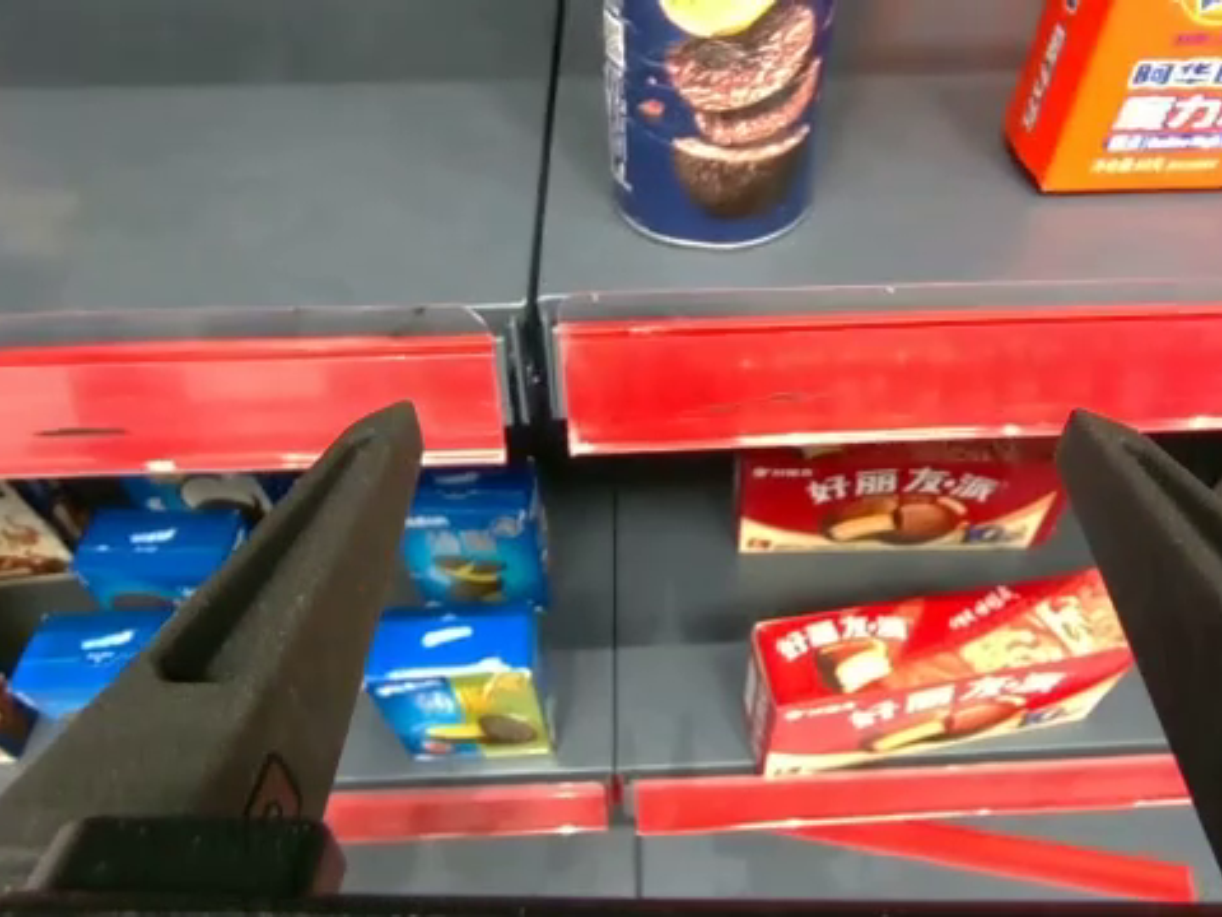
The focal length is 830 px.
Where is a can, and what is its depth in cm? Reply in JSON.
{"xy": [716, 62], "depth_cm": 22.2}
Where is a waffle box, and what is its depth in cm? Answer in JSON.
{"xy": [920, 495], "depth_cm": 63.0}
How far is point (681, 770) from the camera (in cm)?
56.0
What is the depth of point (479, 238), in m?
0.270
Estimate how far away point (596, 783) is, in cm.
55.9
